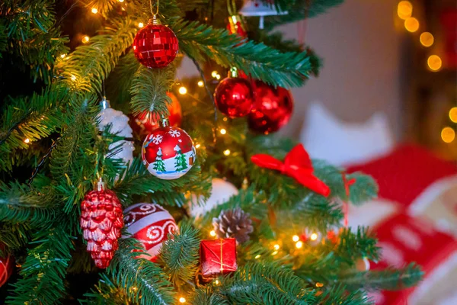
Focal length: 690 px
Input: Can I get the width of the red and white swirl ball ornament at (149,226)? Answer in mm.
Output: Approximately 70 mm
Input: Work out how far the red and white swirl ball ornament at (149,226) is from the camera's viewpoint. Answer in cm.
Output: Approximately 91 cm
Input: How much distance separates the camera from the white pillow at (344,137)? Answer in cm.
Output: Approximately 242 cm
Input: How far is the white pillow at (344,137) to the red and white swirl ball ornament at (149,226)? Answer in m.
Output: Approximately 1.60 m
